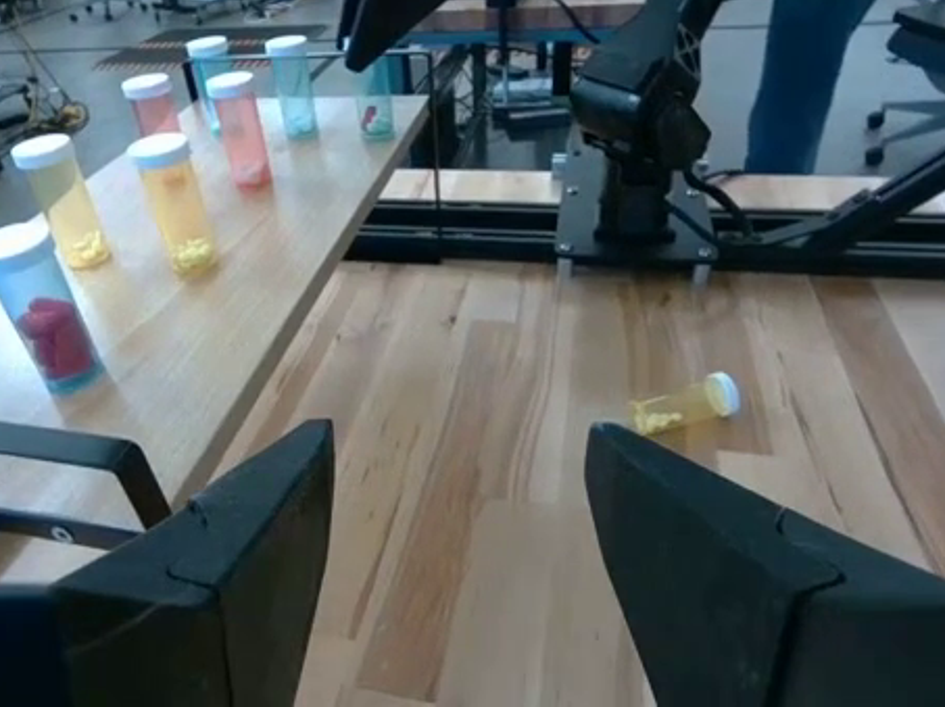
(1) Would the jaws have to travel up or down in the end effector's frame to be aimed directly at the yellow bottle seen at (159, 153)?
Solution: up
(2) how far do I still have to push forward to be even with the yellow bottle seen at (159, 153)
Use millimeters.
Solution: 203
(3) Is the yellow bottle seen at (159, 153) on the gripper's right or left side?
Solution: left
